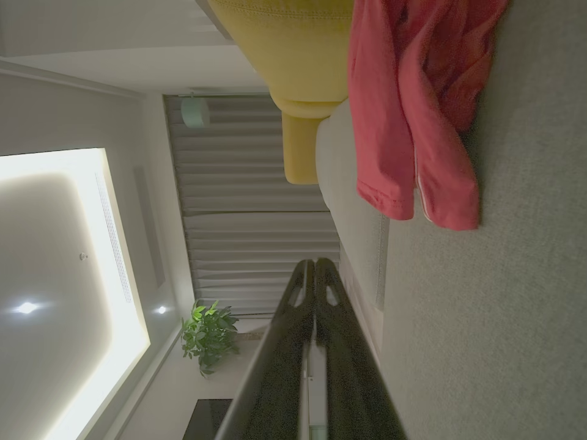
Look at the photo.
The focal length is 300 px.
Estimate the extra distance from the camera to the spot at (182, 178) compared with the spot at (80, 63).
Approx. 6.0ft.

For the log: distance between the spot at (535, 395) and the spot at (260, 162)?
Approx. 12.7ft.

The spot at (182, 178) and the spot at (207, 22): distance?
Approx. 8.1ft.

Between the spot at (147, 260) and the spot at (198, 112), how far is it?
Approx. 5.9ft.

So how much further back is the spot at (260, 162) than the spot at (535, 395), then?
Approx. 12.3ft.

